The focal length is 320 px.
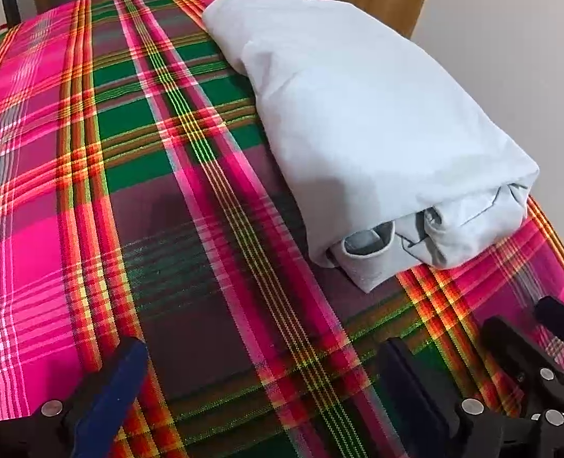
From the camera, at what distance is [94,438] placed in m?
0.061

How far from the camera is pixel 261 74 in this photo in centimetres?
14.8

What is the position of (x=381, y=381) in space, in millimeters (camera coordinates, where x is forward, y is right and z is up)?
(102, 37, -54)

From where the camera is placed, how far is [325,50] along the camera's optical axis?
15.7 centimetres

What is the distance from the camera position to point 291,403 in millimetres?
95

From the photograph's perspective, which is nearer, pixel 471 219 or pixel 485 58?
pixel 471 219

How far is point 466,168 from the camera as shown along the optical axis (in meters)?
0.120

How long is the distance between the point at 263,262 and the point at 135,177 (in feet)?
0.257

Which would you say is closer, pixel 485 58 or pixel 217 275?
pixel 217 275

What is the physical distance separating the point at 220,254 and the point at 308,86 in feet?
0.271

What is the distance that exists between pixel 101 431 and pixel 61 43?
39.8 cm

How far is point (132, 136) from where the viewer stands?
162 mm

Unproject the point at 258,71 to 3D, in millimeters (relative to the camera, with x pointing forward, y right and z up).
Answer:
(150, -11, 82)

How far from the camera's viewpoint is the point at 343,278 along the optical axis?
12.3 cm

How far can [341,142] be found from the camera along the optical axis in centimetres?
11.5

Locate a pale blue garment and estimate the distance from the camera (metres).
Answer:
[360,124], 0.122 metres

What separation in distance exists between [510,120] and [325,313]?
867mm
